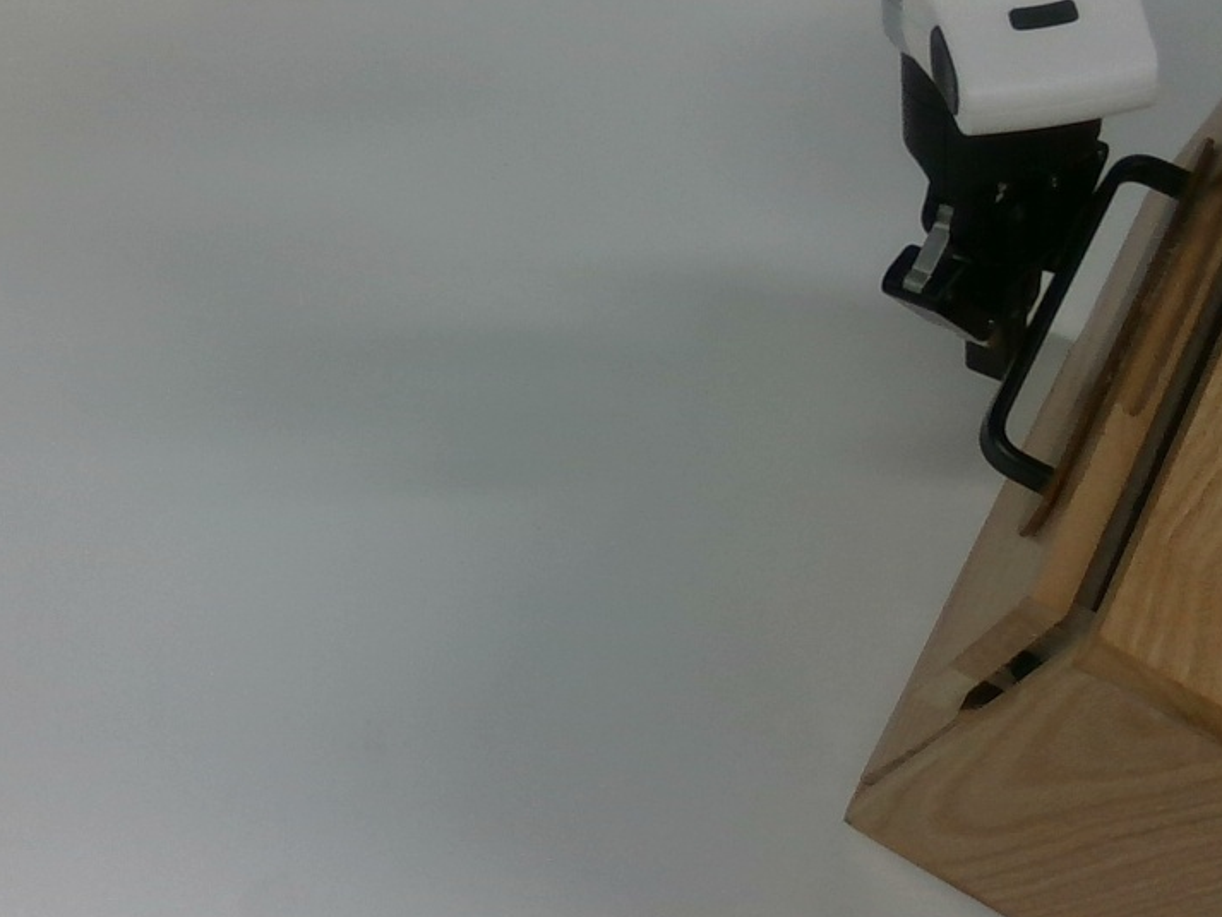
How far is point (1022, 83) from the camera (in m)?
0.51
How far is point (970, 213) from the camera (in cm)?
60.6
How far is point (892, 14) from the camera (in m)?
0.58
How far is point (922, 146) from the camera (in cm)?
60.5
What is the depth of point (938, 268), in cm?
61.8
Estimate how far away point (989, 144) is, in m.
0.58
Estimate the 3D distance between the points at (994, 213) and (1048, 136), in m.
0.05
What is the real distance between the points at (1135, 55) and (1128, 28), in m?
0.01
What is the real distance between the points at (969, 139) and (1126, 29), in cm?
8.4
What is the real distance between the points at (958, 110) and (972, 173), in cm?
7.5
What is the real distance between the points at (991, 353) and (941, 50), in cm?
19.3
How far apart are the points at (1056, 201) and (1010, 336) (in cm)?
6.9
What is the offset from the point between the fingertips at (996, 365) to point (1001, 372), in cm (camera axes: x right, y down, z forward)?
-0.1, 0.3, -1.0
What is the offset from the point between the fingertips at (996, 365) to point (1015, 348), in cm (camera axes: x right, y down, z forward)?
0.1, -0.7, -1.9
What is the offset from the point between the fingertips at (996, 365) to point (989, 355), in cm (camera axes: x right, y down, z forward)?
-1.1, -0.4, -2.1
